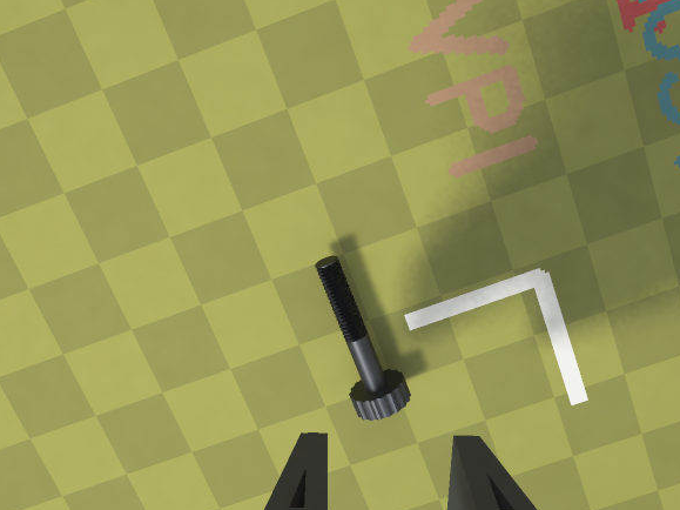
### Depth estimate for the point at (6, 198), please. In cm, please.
13.6

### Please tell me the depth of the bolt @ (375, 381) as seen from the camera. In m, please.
0.141

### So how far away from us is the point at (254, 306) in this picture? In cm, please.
14.3

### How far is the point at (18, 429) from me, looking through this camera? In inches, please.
5.9

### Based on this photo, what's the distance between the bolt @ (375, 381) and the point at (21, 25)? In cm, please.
7.7

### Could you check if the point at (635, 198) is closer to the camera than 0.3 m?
yes

